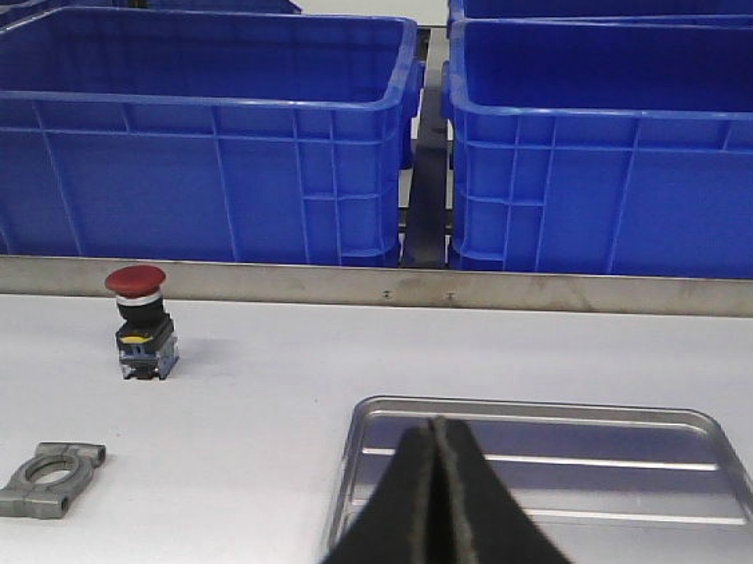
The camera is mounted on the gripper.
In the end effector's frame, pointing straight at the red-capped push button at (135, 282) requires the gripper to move down.
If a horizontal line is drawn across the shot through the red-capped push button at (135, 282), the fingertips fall below it.
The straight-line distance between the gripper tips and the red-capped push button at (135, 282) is 15.5 in.
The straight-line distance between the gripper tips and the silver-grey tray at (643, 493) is 11.9 in.
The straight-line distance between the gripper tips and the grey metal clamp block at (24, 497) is 12.9 in.
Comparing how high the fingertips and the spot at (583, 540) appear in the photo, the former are higher.
